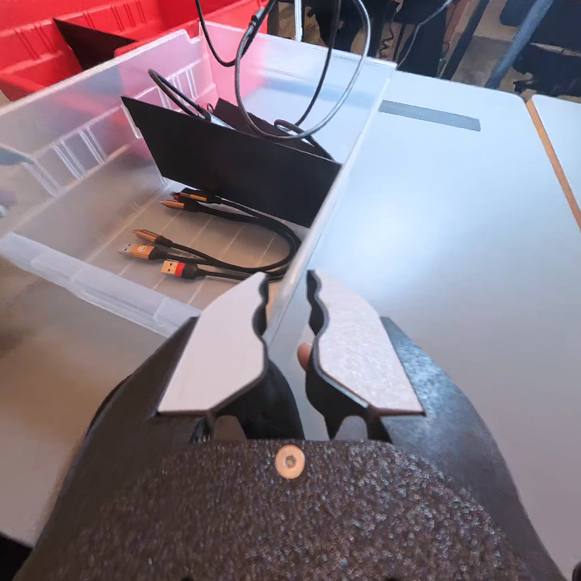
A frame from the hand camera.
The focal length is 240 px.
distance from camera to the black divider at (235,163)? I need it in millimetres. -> around 206 millimetres
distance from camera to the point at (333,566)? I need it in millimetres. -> around 38 millimetres
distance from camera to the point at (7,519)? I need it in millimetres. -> around 132 millimetres
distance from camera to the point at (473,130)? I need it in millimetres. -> around 384 millimetres
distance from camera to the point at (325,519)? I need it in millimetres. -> around 42 millimetres
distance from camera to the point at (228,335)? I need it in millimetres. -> around 86 millimetres
